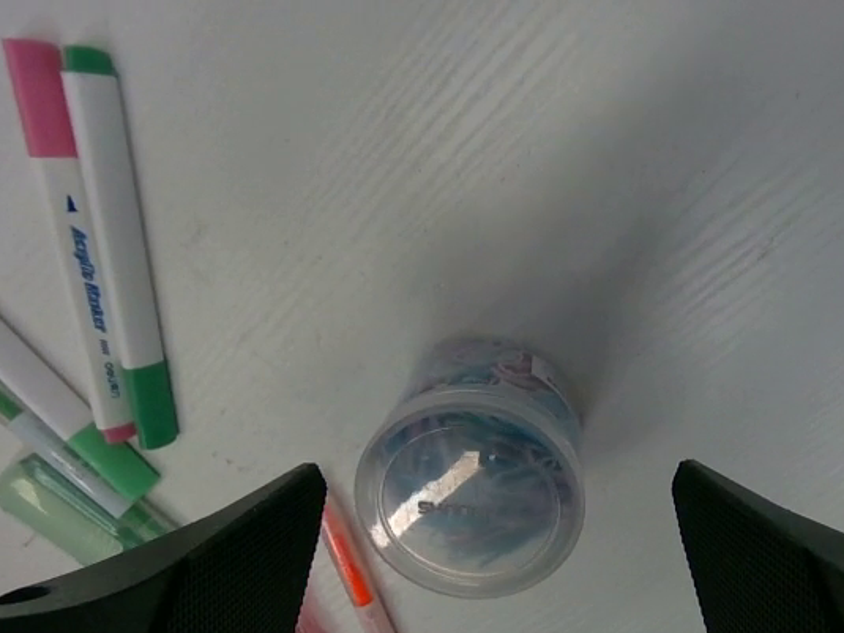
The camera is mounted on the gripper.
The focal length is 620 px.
How far do the arm's fingertips sit from the white pens at (119, 254)? Use a full sentence.
The white pens at (119, 254) lies roughly 13.7 centimeters from the fingertips.
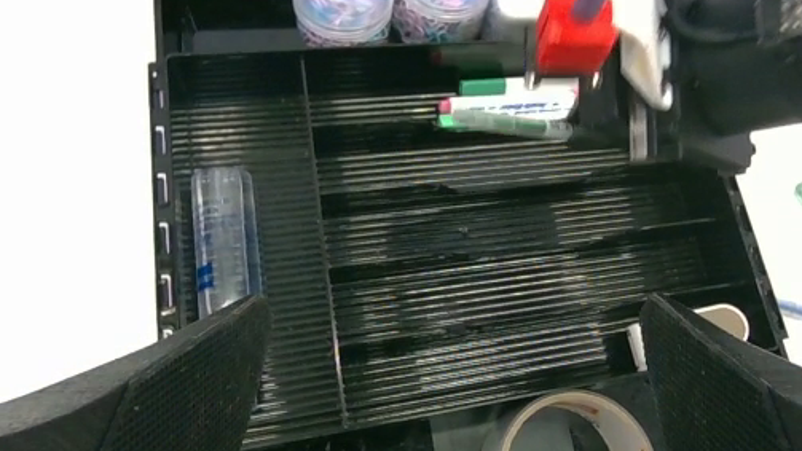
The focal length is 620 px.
How far do the arm's fingertips sit from the tray at (241, 112)? Use a full sentence.
The tray at (241, 112) lies roughly 28.4 centimeters from the fingertips.
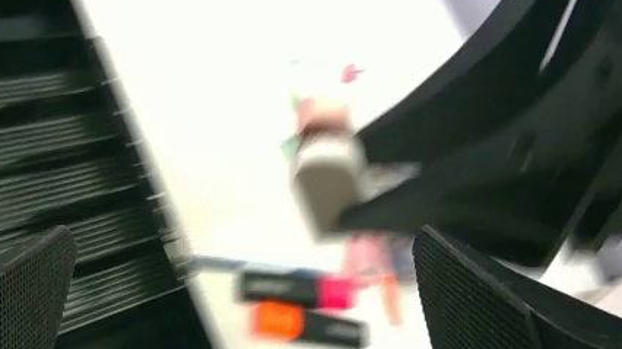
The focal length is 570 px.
How far do the arm's fingertips sit from the stapler at (326, 161)? Use a full sentence.
The stapler at (326, 161) lies roughly 6.6 centimeters from the fingertips.
